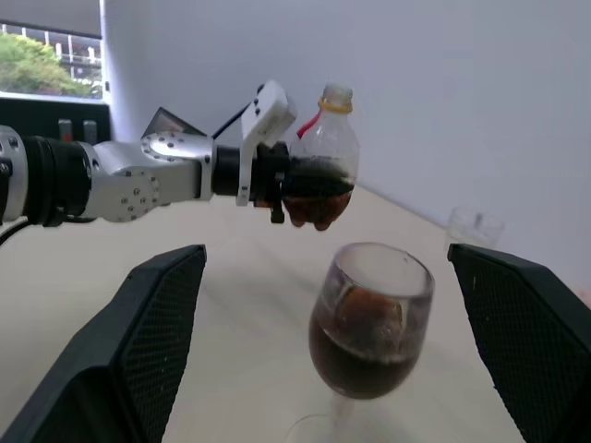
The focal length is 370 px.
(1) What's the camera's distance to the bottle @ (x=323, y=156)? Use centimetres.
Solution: 32.2 centimetres
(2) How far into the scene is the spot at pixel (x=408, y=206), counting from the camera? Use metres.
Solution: 0.808 metres
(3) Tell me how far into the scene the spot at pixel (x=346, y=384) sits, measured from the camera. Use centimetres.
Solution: 19.8 centimetres
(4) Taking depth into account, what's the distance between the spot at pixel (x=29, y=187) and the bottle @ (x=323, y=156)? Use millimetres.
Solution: 227 millimetres
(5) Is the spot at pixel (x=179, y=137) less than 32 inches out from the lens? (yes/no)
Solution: yes
